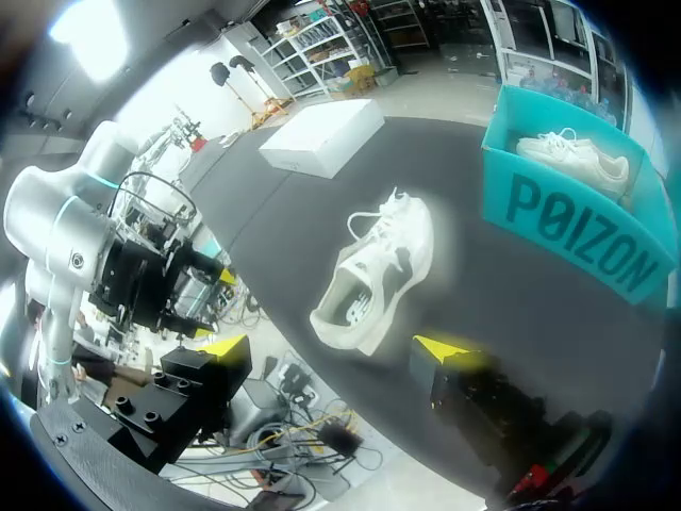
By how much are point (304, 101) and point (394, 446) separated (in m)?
5.13

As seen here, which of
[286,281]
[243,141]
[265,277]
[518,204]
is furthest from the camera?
[243,141]

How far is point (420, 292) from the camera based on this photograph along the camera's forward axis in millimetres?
343

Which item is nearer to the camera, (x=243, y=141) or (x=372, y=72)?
(x=243, y=141)

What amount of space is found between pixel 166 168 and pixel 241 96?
2092 mm

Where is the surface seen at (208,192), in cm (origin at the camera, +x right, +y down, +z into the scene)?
(-76.0, -40.3, 117.6)

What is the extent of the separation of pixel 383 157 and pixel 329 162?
14.7 cm

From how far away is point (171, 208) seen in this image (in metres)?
3.41

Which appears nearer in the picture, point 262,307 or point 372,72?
point 262,307

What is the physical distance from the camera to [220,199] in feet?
3.20

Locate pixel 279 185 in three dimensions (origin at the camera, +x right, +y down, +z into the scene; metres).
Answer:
(-0.184, -0.249, 0.729)

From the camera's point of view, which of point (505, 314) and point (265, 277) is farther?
point (265, 277)

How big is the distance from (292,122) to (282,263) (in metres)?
0.57

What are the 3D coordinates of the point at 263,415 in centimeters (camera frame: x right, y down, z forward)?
(-33.7, 76.3, 85.7)

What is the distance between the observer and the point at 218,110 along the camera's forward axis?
3305mm

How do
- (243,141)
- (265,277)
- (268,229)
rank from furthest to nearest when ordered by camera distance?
(243,141)
(268,229)
(265,277)

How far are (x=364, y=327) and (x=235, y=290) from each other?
1.75 meters

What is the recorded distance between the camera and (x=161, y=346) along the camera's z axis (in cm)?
207.9

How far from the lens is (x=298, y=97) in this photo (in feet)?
13.58

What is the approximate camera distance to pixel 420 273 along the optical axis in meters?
0.34

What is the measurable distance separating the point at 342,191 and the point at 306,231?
137mm

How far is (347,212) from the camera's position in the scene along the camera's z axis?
0.51m

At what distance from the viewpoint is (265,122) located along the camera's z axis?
4140mm
